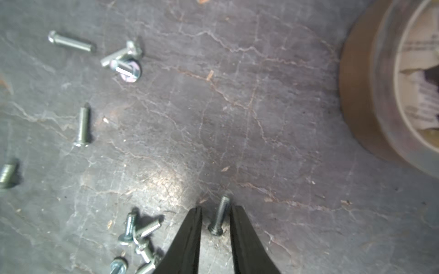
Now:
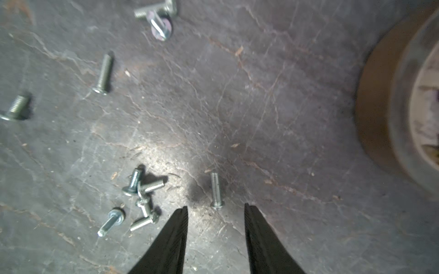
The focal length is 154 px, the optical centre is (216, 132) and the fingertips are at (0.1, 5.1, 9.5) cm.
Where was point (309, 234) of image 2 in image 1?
[325, 247]
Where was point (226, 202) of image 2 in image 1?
[228, 230]
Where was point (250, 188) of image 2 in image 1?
[250, 210]
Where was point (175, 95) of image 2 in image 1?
[155, 131]
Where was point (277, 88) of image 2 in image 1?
[255, 103]
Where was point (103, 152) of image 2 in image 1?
[94, 202]
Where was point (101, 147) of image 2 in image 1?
[92, 198]
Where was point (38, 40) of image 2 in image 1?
[18, 107]
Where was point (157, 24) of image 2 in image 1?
[123, 68]
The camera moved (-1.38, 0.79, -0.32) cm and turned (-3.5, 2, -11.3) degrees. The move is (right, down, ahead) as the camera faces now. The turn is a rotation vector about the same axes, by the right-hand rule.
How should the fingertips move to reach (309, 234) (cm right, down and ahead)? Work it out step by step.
Same point in image 1: (325, 247)
Lens distortion: small
Without the rotation = (325, 247) rotated by (3.5, -2, 11.3) degrees = (291, 248)
Parallax in x = 291 - 309 = -18 px
Pixels from centre = 291 - 216 = 75 px
Depth = (focal length · move right - pixels from centre · move ahead) / parallax = (154 · (-1.38) - 75 · (-0.32)) / (-18) = (-212.52 - (-24)) / (-18) = -188.52 / (-18) = 10.5 cm
Right of the camera ≈ 6.4 cm
Down from the camera ≈ 6.5 cm
Offset = (right, down, depth) - fingertips = (6.4, 6.5, 10.5) - (0.1, 5.1, 9.5) = (6.3, 1.4, 1.0) cm
Would the fingertips close on that exact spot? no
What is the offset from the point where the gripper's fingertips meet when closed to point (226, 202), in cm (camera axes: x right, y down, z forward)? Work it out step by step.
Same point in image 1: (228, 230)
Lens distortion: small, but non-square pixels can throw off triangulation
Estimated depth ≈ 10.7 cm
Right of the camera ≈ 0.7 cm
Down from the camera ≈ 4.6 cm
Offset = (right, down, depth) - fingertips = (0.7, 4.6, 10.7) - (0.1, 5.1, 9.5) = (0.6, -0.5, 1.2) cm
Would the fingertips close on that exact spot? maybe
